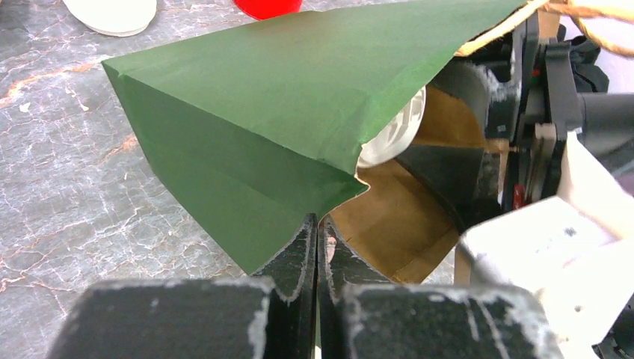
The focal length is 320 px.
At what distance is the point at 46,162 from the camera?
0.299 m

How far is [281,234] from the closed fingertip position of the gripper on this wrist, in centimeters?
2.4

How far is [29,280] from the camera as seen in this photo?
26.5 centimetres

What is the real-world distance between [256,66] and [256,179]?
0.216 feet

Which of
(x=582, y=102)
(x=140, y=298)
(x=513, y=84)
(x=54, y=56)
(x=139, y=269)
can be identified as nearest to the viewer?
(x=140, y=298)

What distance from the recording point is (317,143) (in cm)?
12.2

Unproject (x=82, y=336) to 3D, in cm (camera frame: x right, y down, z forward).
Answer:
(-2.3, 1.5, 3.0)

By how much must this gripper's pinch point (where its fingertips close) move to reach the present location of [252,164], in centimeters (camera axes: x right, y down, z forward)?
(-3.1, -2.6, 0.4)

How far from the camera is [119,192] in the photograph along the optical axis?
0.311 metres

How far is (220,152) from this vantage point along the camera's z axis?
170 mm

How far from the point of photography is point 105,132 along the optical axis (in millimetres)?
326

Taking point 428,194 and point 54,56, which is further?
point 54,56

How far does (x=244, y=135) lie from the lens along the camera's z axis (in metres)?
0.148

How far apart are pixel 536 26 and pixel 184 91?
180 millimetres

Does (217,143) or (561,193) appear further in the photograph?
(217,143)

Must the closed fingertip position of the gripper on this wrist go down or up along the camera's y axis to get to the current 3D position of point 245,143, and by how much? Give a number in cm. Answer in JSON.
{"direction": "up", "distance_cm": 3.6}

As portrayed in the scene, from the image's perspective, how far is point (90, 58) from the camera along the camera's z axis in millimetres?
348

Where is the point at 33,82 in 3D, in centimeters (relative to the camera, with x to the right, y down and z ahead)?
(-28.8, -9.8, 31.9)

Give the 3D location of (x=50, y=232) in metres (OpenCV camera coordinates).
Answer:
(-0.239, 0.045, 0.281)

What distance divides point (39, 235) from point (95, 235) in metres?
0.041

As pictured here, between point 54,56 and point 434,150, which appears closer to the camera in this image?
point 434,150

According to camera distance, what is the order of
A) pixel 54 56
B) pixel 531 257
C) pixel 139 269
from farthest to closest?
pixel 54 56 → pixel 139 269 → pixel 531 257

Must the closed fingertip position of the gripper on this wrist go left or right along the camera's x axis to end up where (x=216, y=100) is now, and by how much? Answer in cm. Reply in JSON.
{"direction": "left", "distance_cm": 5.2}

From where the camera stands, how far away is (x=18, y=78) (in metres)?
0.316

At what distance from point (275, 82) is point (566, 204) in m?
0.127

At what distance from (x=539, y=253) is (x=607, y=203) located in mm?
27
